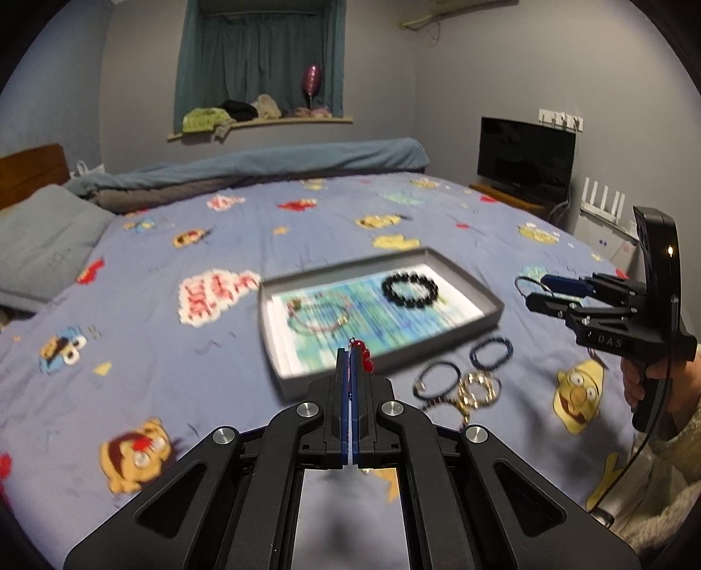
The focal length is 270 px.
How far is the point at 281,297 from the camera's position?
39.3 cm

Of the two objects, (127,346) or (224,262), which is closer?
(127,346)

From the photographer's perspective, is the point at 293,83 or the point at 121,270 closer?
the point at 121,270

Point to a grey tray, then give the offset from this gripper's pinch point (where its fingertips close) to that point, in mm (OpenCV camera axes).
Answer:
(494, 299), offset (198, -21, 203)

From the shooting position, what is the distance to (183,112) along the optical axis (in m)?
1.518

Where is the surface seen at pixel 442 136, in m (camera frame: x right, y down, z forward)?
(0.806, -1.344, 2.001)

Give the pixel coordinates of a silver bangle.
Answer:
[530, 290]

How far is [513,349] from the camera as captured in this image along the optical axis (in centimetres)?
29.1

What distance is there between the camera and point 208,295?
0.393 m

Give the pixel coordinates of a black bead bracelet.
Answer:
[410,290]

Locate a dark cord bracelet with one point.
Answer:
(437, 379)

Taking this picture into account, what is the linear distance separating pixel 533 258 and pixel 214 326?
626mm

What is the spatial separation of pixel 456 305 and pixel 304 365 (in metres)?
0.232

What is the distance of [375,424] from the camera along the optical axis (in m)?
0.077

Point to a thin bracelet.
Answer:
[318, 315]

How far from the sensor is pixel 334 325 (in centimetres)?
34.5

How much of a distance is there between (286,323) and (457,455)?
0.308 meters

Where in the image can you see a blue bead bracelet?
(492, 351)

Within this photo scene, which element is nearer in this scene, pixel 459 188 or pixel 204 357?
pixel 204 357

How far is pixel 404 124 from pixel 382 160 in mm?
1527

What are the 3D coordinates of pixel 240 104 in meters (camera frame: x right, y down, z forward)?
(-0.962, -1.620, 1.805)

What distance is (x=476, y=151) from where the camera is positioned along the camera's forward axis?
172.1 cm

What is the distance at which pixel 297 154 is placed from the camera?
3.647 ft
